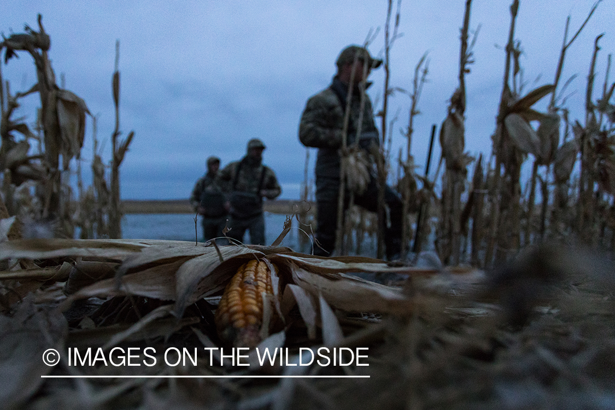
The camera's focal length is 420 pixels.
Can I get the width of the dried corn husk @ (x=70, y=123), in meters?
Around 0.092 meters.
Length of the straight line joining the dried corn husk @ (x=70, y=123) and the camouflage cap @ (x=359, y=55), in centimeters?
Around 148.1 centimeters.
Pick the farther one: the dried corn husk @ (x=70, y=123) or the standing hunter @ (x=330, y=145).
The standing hunter.
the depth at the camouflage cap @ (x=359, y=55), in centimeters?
Around 229.2 centimeters.
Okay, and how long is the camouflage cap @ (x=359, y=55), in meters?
Around 0.237 meters.
